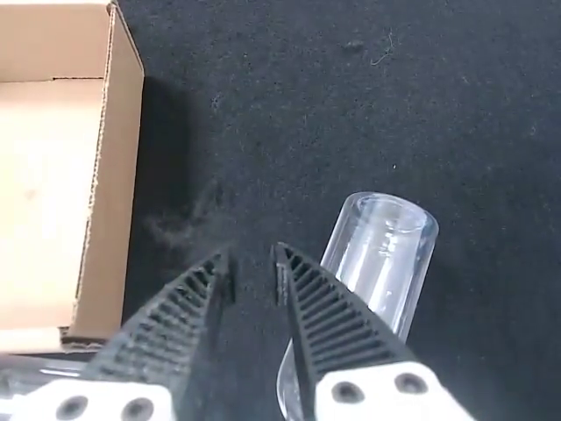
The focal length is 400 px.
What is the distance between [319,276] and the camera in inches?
4.36

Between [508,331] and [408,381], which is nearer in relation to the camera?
[408,381]

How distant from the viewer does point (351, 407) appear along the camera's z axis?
73 millimetres

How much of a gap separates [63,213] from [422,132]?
195 millimetres

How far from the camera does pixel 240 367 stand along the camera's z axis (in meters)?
0.177

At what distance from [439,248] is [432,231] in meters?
0.032

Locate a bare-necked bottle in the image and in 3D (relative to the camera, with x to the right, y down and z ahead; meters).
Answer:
(377,250), at (0.043, 0.018, 0.166)

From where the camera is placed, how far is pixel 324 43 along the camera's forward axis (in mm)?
243

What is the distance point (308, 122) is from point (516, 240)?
122mm

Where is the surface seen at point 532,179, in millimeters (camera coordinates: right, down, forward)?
(135, -14, 209)

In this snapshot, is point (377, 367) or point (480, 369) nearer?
point (377, 367)

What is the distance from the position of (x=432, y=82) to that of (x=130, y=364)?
219mm

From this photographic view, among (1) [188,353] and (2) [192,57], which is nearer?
(1) [188,353]

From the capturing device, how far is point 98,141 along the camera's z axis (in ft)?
0.535

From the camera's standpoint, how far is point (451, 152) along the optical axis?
0.215 metres

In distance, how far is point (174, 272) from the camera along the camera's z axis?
0.631 ft

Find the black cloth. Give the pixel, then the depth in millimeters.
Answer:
(351, 105), 226 millimeters

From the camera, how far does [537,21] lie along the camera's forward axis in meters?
0.247

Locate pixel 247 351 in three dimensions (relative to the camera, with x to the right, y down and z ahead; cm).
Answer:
(-1.3, 6.5, 17.9)
